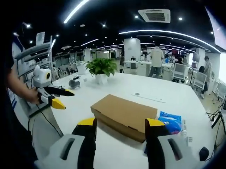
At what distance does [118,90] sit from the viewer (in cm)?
71.1

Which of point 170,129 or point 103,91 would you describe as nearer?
point 170,129

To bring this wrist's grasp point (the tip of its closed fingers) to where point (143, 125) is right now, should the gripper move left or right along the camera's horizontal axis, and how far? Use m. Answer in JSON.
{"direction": "right", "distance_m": 0.080}

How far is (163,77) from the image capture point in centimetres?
274.8

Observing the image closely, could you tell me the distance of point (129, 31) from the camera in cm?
331.6

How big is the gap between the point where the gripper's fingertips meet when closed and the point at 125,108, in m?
0.210

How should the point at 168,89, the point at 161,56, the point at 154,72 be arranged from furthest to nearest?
the point at 154,72 > the point at 161,56 > the point at 168,89

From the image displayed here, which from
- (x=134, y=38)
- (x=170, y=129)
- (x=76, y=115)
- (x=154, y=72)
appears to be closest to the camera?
(x=170, y=129)

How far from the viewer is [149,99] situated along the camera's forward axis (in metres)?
0.549

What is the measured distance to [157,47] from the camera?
7.005ft

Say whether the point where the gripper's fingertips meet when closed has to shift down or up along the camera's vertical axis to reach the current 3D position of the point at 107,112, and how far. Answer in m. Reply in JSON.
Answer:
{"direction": "down", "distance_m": 0.061}

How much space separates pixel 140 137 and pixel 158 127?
215 mm

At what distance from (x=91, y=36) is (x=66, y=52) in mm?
3226

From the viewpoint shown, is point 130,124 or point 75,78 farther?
point 75,78

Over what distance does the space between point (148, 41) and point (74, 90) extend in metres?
6.762

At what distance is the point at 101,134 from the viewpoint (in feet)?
0.957

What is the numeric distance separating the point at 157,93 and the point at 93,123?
2.202 ft

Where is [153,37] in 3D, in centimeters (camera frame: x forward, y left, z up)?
(434.9, -263.3, 370.0)

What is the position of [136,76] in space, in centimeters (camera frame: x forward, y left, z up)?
(111.1, -27.4, 14.6)

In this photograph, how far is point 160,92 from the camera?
24.98 inches

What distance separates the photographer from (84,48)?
5.793 meters

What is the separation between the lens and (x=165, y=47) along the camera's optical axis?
4801mm

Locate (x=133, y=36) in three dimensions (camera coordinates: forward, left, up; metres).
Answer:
(4.550, -1.040, 3.731)

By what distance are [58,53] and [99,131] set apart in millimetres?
7406

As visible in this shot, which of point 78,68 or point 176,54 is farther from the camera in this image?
point 176,54

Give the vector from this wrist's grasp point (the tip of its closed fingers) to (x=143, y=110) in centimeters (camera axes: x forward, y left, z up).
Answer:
(18.1, -10.1, -5.8)

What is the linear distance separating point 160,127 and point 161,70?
331.8cm
